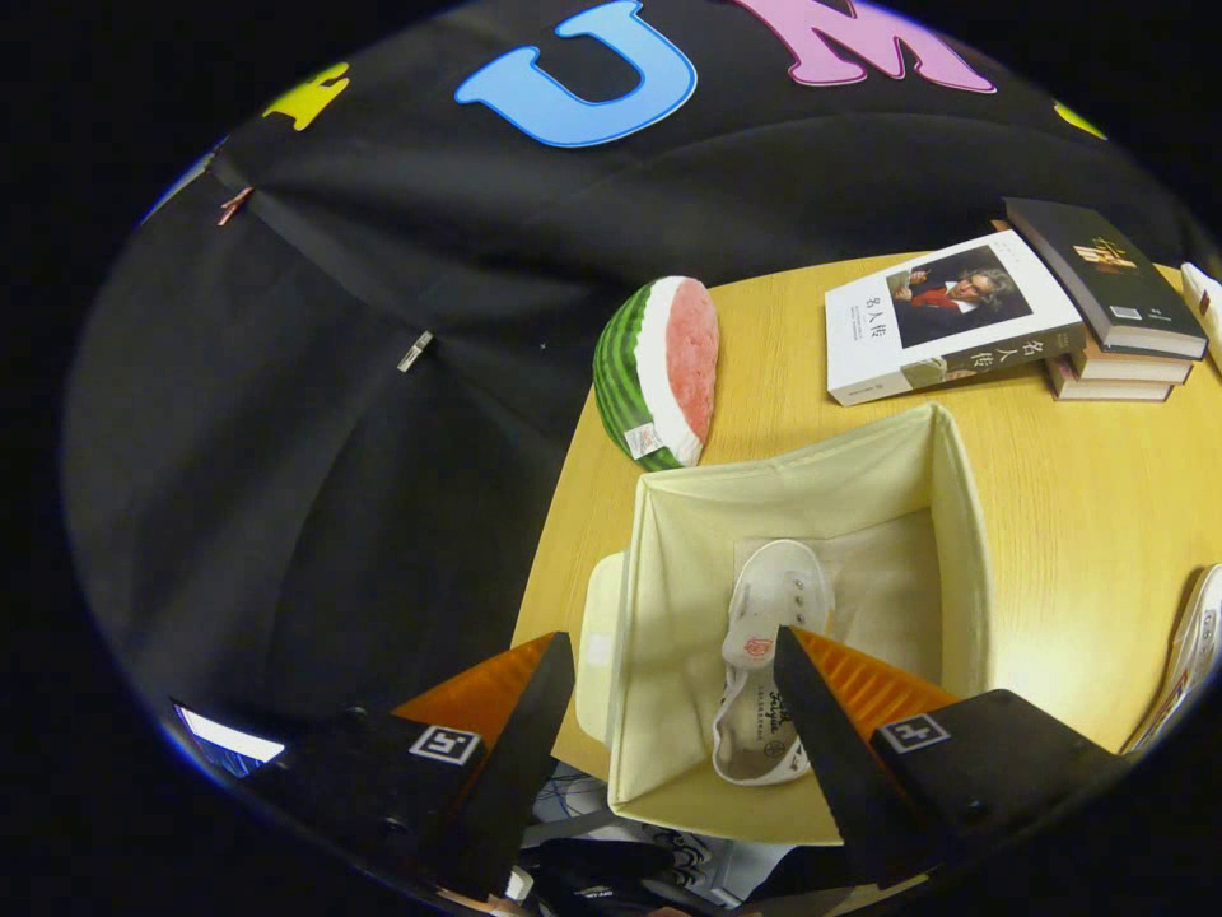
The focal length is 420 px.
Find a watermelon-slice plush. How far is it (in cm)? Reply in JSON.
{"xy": [658, 339], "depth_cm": 44.1}
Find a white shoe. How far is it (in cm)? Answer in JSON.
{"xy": [794, 587], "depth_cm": 30.6}
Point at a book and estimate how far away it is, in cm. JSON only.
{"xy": [964, 313], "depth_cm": 28.8}
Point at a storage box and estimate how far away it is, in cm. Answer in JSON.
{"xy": [868, 494], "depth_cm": 27.4}
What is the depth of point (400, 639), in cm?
66.6
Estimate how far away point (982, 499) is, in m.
0.292
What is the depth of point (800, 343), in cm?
47.6
